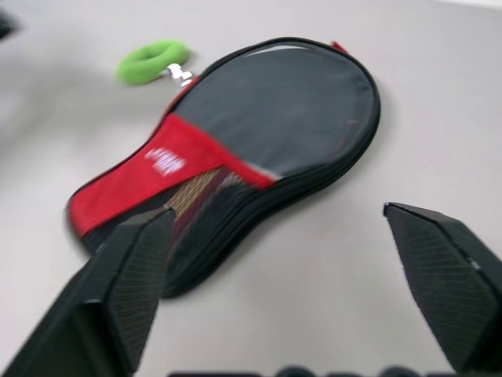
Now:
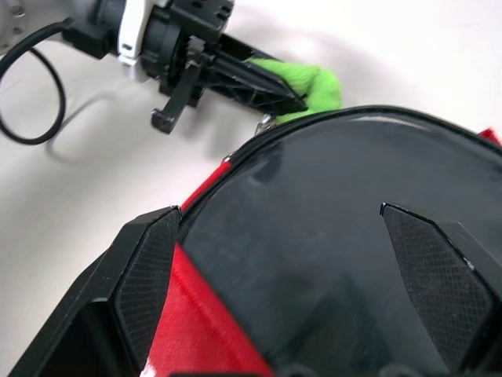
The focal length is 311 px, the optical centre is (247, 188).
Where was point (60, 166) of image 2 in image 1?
out of view
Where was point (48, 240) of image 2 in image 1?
out of view
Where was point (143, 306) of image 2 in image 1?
on the gripper
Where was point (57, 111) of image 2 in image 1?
out of view
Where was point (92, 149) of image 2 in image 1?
out of view
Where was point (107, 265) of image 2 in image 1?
on the gripper
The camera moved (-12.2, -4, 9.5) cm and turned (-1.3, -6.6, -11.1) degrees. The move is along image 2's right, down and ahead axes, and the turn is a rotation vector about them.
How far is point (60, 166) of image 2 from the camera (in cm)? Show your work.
Match in image 1: out of view, so can't triangulate
Estimated depth: about 22.0 cm
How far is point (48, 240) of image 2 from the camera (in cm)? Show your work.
Match in image 1: out of view, so can't triangulate
Estimated depth: about 18.6 cm
